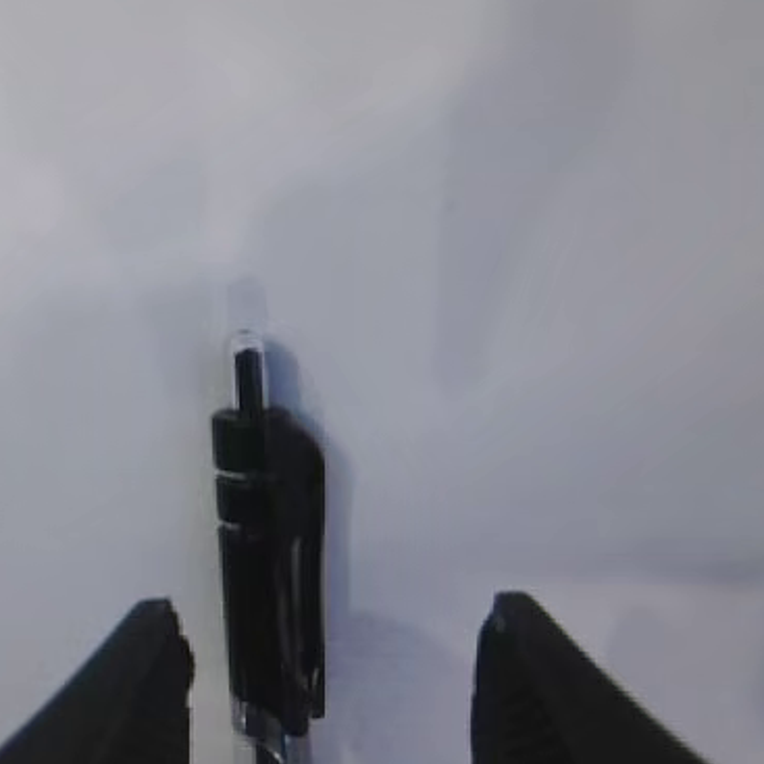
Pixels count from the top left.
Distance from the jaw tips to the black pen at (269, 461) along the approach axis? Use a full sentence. Counting only the direction the gripper points, the black pen at (269, 461) is ahead of the jaw tips by 3.1 cm.
